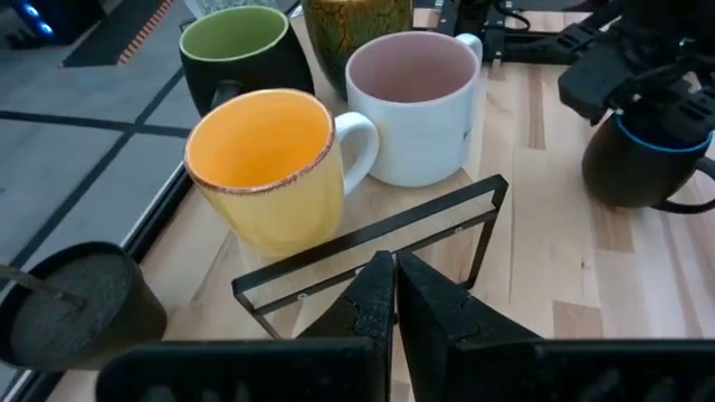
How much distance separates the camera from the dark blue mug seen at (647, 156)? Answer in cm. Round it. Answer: Roughly 36 centimetres from the viewpoint.
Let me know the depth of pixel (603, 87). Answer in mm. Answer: Somewhere near 323 millimetres.
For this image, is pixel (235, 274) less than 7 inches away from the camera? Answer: No.
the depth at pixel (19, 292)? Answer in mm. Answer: Roughly 349 millimetres from the viewpoint.
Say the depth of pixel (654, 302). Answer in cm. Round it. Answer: 38 centimetres or so.
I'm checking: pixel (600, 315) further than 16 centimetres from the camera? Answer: Yes.
